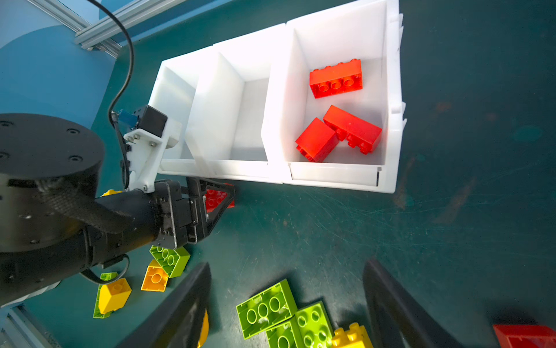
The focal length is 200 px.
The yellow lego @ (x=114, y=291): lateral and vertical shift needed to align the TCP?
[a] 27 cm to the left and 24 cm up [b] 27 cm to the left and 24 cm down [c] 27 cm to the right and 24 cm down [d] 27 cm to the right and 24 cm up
[b] 27 cm to the left and 24 cm down
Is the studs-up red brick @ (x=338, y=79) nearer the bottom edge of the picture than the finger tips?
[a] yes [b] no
[b] no
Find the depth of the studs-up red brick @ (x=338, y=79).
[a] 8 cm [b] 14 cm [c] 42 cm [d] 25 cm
[d] 25 cm
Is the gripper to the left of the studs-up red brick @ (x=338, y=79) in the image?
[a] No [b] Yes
[b] Yes
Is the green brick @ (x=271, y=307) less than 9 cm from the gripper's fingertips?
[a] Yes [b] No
[b] No
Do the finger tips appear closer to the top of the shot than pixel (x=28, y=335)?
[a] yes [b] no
[a] yes
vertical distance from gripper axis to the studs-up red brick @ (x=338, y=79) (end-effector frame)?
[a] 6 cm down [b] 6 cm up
[b] 6 cm up
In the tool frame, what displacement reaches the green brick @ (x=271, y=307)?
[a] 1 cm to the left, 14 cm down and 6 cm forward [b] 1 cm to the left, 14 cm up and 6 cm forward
[a] 1 cm to the left, 14 cm down and 6 cm forward
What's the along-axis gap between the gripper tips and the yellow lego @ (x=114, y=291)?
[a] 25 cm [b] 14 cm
[b] 14 cm
